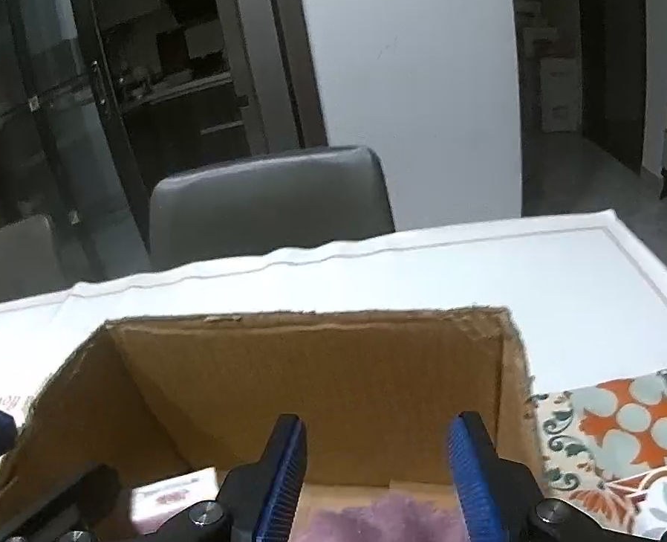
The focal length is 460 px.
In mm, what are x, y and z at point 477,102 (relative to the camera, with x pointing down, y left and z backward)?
(-499, -410, -1235)

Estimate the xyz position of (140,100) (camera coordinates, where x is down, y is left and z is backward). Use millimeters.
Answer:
(-1322, 1502, -3153)

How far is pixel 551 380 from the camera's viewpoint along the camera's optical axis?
33.2 cm

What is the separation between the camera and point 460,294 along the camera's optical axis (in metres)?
0.453

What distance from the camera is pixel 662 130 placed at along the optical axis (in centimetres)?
188.8

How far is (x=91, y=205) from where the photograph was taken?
164.4cm

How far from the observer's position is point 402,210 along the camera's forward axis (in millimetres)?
1441

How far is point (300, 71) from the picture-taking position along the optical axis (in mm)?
1240

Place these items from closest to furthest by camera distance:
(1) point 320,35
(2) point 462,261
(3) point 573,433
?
(3) point 573,433 → (2) point 462,261 → (1) point 320,35

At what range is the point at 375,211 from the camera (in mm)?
595

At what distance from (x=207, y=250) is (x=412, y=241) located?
295 mm

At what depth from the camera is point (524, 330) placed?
388 millimetres

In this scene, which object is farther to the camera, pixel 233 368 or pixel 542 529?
pixel 233 368

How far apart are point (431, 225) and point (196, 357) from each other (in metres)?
1.293

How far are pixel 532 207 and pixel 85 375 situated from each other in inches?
89.47

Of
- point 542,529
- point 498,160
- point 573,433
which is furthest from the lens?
point 498,160

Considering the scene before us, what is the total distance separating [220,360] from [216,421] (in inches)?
2.25

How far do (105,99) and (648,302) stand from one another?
1.621m

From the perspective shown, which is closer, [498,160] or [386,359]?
[386,359]

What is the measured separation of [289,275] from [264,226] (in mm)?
112

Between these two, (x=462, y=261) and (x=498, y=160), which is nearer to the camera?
(x=462, y=261)

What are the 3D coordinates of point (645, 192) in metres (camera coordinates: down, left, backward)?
(-0.477, -1.719, -2.106)

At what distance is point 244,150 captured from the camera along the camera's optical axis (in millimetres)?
3301
